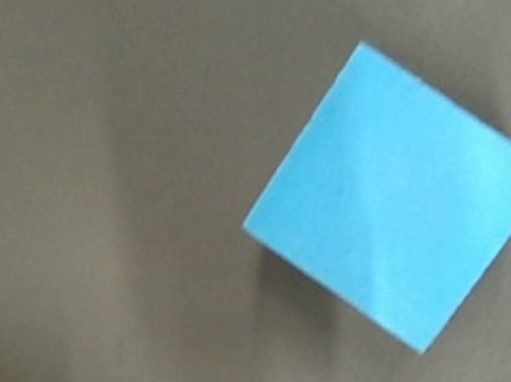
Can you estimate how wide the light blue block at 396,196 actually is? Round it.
About 6 cm.

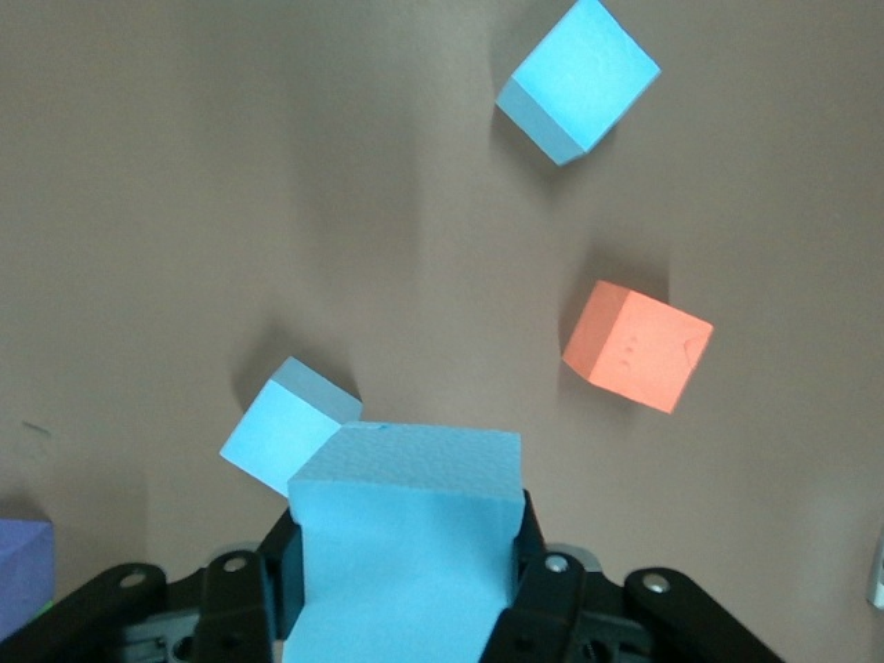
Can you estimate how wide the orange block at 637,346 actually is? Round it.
About 8 cm.

